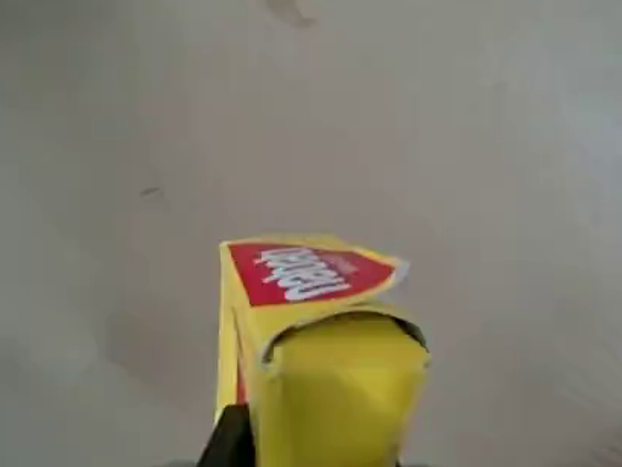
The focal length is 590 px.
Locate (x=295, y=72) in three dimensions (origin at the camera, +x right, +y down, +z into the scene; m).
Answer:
(-0.012, -0.133, 0.492)

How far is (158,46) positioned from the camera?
493mm

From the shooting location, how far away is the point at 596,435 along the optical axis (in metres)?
0.604

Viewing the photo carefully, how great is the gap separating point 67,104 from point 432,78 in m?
0.312

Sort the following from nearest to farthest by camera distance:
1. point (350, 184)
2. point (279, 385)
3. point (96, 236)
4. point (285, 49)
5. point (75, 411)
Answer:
point (279, 385) → point (285, 49) → point (350, 184) → point (96, 236) → point (75, 411)

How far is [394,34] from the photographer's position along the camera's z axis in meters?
0.474

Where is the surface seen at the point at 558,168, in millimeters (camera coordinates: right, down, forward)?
(215, -57, 504)

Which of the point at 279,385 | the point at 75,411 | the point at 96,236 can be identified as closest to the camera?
the point at 279,385

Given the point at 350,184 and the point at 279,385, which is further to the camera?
the point at 350,184

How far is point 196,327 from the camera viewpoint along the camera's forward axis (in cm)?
59.2

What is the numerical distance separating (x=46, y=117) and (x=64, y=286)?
0.166 meters

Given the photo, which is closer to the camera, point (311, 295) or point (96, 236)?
point (311, 295)

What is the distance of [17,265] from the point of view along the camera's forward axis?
0.582 meters

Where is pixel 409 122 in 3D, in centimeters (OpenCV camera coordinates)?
(8.4, -9.4, 50.0)

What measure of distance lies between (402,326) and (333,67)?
1.326 feet

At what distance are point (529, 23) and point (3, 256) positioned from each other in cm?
52.0

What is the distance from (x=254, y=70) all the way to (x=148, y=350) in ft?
0.993

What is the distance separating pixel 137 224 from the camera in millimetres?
555

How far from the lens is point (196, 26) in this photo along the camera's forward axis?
485 millimetres

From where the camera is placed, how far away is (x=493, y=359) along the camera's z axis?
0.579 meters

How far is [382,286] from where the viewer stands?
126 millimetres

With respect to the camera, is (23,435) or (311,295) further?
(23,435)

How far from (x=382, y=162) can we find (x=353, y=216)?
5.7cm
